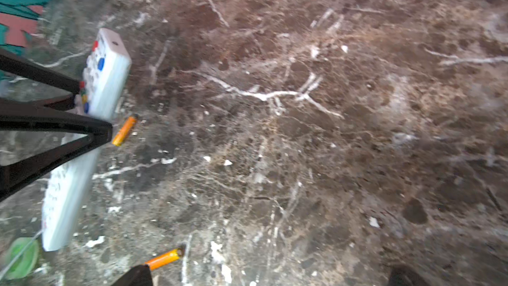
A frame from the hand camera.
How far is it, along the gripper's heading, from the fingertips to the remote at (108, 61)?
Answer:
Looks like 104 mm.
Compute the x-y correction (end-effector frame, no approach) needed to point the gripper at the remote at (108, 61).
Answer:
You'd go 104 mm to the left and 61 mm up.
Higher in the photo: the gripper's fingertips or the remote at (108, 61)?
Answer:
The remote at (108, 61) is higher in the photo.
